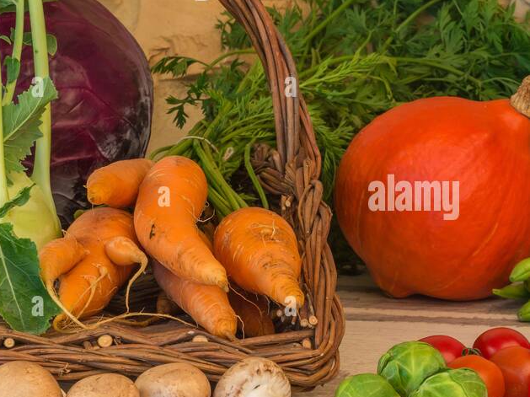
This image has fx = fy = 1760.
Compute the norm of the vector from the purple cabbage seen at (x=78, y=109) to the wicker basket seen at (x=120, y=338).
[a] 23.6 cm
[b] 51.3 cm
[a]
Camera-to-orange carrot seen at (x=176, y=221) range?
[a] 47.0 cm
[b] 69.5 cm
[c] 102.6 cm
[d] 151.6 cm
[c]
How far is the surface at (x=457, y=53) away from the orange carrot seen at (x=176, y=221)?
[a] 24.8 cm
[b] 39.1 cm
[b]
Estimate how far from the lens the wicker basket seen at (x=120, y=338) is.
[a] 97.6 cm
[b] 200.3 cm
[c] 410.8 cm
[a]
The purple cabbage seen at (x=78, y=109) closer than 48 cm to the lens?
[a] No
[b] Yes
[a]
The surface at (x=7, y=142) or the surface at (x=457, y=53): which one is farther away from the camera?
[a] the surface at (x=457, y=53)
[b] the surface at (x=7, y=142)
[a]
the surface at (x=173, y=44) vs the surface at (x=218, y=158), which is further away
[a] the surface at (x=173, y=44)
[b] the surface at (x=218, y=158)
[a]
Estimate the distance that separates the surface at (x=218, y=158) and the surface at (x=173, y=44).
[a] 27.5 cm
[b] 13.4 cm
[a]
